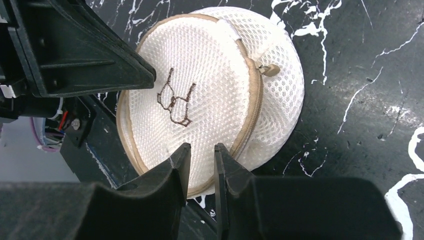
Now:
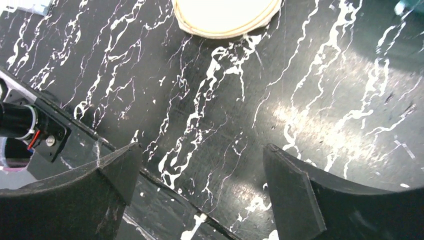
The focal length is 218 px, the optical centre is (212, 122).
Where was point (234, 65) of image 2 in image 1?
[311, 21]
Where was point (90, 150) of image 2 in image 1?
[113, 139]
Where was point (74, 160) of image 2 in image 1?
[98, 148]
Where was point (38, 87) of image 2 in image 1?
hidden
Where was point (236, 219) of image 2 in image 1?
out of view
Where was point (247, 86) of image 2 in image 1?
[335, 57]
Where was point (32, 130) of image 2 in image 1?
[60, 111]
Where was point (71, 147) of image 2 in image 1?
[96, 132]
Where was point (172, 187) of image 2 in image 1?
[203, 206]
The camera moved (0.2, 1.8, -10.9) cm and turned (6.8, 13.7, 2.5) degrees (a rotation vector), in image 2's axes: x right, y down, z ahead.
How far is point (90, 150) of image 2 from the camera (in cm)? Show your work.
Match in image 1: (113, 139)
Lens distortion: small
Without the rotation = (113, 139) rotated by (-6.8, -13.7, -2.5) degrees = (40, 177)
Disparity in x = 40 - 90 = -50 px
Pixels from centre = 40 - 212 = -172 px
Depth = (focal length · move right - pixels from centre · move ahead) / disparity = (218 · 0.2 - (-172) · (-10.9)) / (-50) = (43.6 - 1874.8) / (-50) = -1831.2 / (-50) = 36.6 cm
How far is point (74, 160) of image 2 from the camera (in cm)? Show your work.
Match in image 1: (98, 148)
Lens distortion: small
Without the rotation = (98, 148) rotated by (-6.8, -13.7, -2.5) degrees = (18, 190)
Disparity in x = 18 - 74 = -56 px
Pixels from centre = 18 - 212 = -194 px
Depth = (focal length · move right - pixels from centre · move ahead) / disparity = (218 · 0.2 - (-194) · (-10.9)) / (-56) = (43.6 - 2114.6) / (-56) = -2071 / (-56) = 37.0 cm
